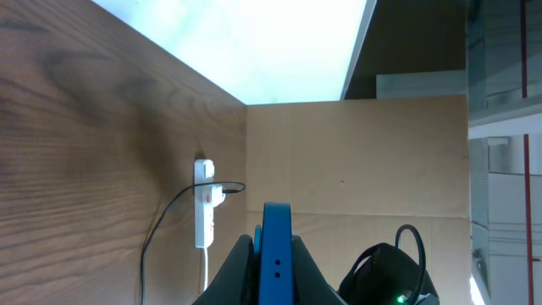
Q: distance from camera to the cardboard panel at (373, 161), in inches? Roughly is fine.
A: about 38 in
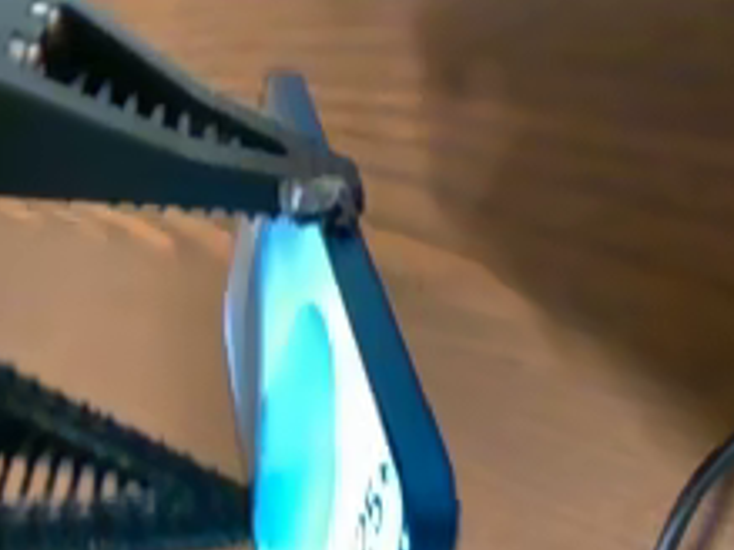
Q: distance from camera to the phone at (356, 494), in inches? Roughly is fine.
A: about 5 in
